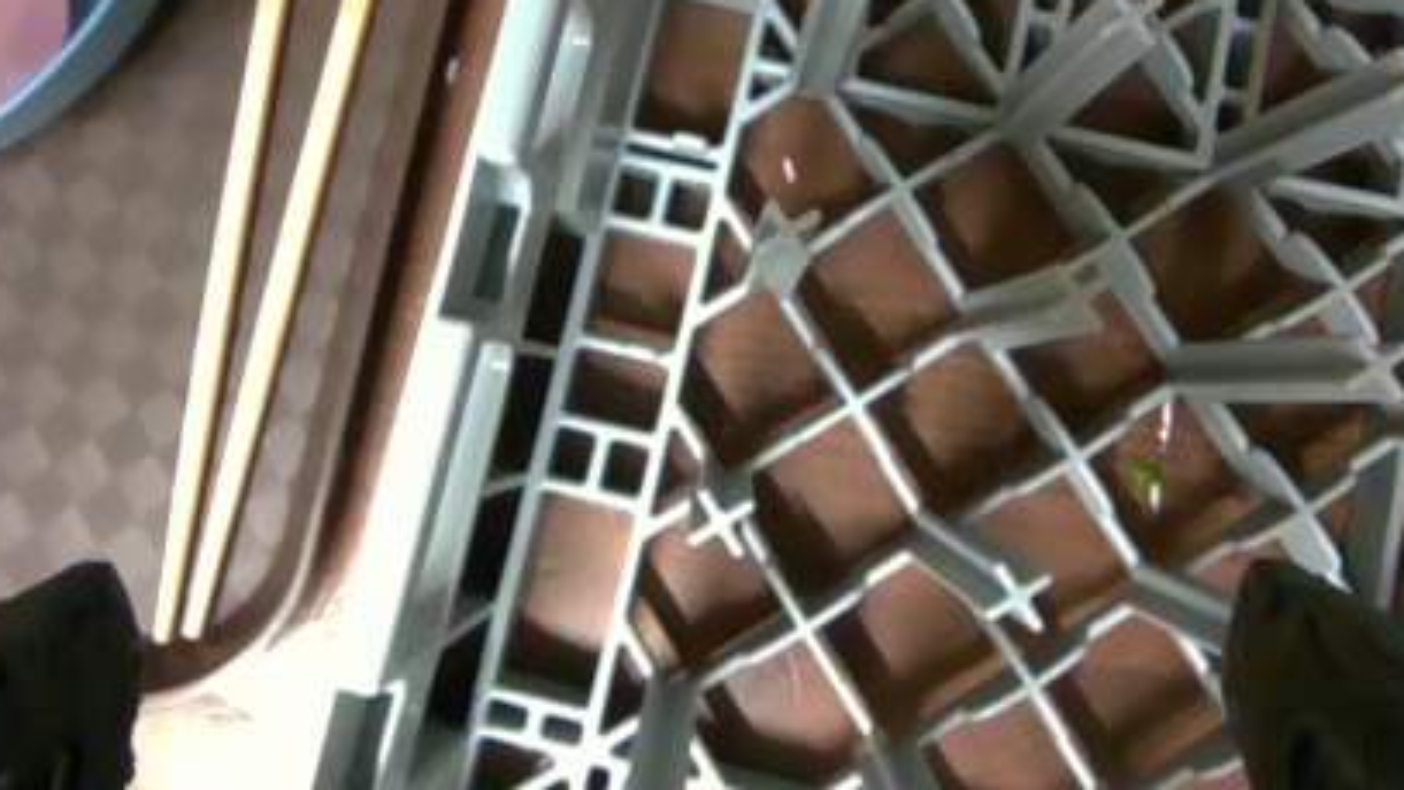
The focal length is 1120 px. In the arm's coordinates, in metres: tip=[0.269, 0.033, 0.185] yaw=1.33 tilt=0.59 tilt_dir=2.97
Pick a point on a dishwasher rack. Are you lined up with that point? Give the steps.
Dishwasher rack: at (1119, 153)
Where the gripper would land: (697, 513)
Gap right in the picture ≈ 0.104 m
Gap up in the picture ≈ 0.086 m
Picture right, in the arm's axes = (cos(yaw), sin(yaw)) = (cos(1.33), sin(1.33)) = (0.238, 0.971)
Picture up, in the arm's axes = (-sin(yaw), cos(yaw)) = (-0.971, 0.238)
Move = gap right × picture right + gap up × picture up = 0.104 × (0.238, 0.971) + 0.086 × (-0.971, 0.238) = (-0.059, 0.121) m
Target = tip + move = (0.269, 0.033) + (-0.059, 0.121) = (0.210, 0.154) m
Distance to move = √((-0.059)² + 0.121²) = 0.135 m
Lined up (within 0.02 m)? 0.135 ≥ 0.02, so no
